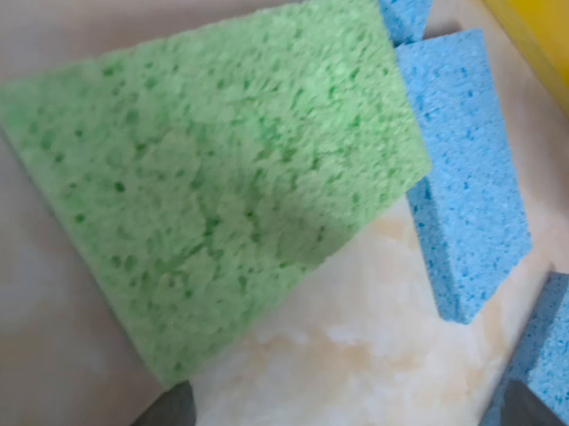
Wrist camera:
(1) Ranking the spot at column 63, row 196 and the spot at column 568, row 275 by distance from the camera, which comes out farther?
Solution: The spot at column 568, row 275
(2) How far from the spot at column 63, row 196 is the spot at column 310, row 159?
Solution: 6.0 cm
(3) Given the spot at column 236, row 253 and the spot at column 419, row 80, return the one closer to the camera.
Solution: The spot at column 236, row 253
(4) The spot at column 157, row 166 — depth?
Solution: 9.2 cm
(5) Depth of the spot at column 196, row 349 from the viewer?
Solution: 9.5 cm
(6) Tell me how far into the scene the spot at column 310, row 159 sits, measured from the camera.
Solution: 11.2 cm
